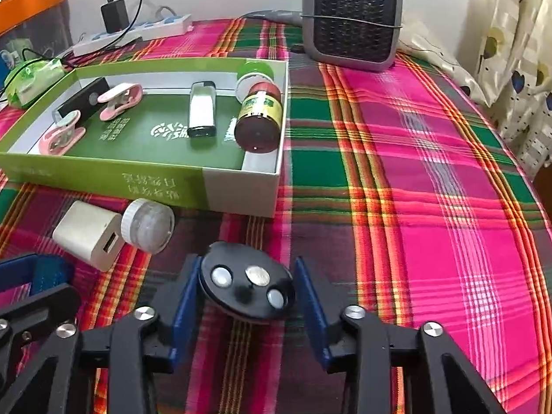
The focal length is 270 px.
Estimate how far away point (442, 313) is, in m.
0.104
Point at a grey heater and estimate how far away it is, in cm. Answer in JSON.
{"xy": [351, 5], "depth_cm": 22.1}
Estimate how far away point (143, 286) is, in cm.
12.8
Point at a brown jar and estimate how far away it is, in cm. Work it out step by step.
Position in the image: (259, 127)
Edges: (238, 115), (282, 119)
Span in pixels = √((282 - 238)² + (119 - 115)²) = 44 px
Real span ≈ 2.8 cm
Distance from the camera = focal length × real span / span in pixels = 270 × 2.8 / 44 = 17.2 cm
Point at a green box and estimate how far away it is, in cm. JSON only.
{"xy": [215, 181], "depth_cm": 13.3}
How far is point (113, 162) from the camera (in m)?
0.132
